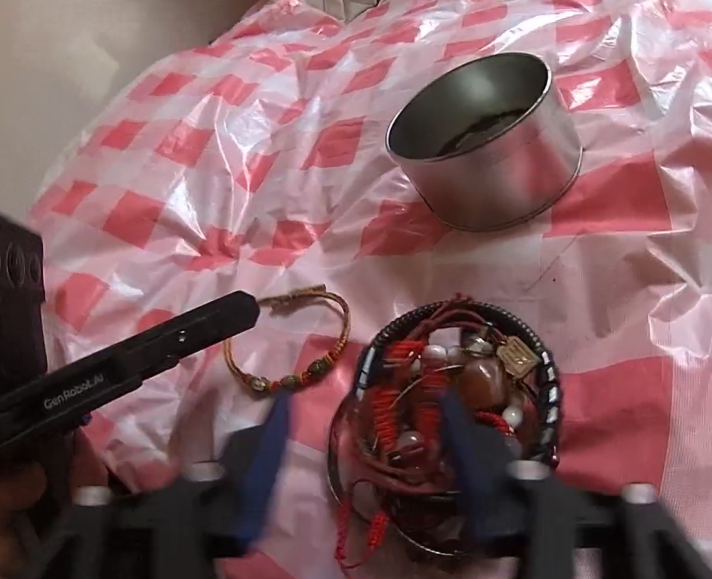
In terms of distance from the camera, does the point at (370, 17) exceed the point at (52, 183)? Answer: yes
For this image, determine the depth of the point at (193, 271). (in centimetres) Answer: Depth: 34.5cm.
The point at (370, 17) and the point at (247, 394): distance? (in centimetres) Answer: ~66.4cm
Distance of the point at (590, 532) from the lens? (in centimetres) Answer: It's 5.7cm away.
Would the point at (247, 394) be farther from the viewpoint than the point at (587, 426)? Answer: yes
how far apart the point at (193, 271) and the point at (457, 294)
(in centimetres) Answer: It's about 26.7cm.
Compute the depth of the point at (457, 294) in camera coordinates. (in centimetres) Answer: I'd estimate 16.8cm.
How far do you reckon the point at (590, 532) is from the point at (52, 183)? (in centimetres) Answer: approx 59.7cm
